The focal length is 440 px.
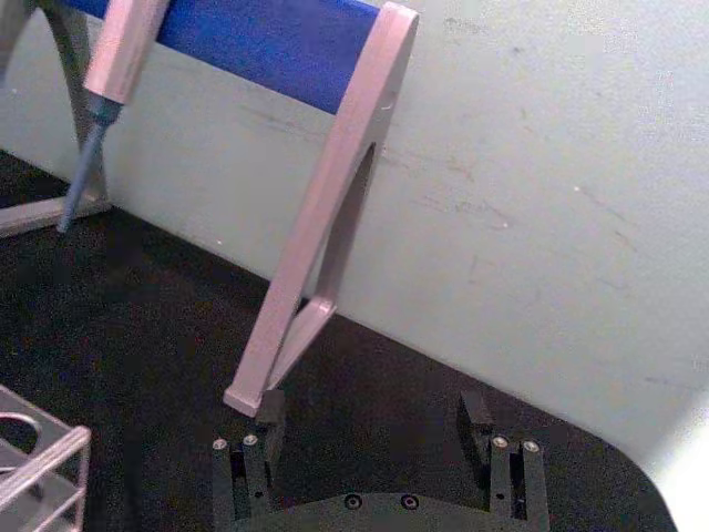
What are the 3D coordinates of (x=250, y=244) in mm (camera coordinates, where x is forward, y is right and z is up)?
(473, -109, 24)

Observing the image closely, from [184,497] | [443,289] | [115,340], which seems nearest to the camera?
[184,497]

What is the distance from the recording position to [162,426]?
27.9 cm

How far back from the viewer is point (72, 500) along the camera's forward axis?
0.598ft

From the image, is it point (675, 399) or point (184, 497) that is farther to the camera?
point (675, 399)

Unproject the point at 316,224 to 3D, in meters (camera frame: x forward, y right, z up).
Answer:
(0.276, -0.022, 0.026)

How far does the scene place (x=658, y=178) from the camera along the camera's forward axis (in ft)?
1.120

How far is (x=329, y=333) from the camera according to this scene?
0.426m

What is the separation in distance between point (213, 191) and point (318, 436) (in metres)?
0.282

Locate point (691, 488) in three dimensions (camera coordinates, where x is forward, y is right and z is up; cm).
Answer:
(41.8, 32.8, -21.4)

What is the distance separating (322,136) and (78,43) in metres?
0.221

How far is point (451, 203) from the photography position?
394mm

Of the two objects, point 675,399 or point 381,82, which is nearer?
point 381,82

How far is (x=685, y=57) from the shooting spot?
12.30 inches

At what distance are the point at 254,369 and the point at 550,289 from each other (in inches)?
10.57

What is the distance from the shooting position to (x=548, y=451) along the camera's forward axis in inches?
15.03

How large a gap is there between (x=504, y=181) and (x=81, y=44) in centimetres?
38.2

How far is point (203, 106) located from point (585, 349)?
0.438 metres

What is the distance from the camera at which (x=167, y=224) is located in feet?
1.623

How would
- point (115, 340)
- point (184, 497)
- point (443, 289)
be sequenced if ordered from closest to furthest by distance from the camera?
point (184, 497) < point (115, 340) < point (443, 289)

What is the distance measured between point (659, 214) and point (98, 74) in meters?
0.422

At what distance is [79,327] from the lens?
0.323 m
